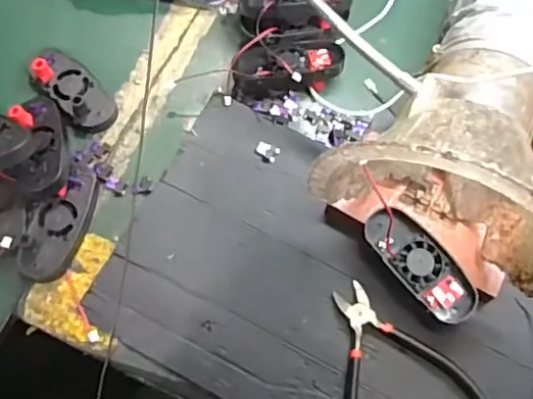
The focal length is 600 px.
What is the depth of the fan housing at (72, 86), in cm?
61.9
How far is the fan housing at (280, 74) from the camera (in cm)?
62.6
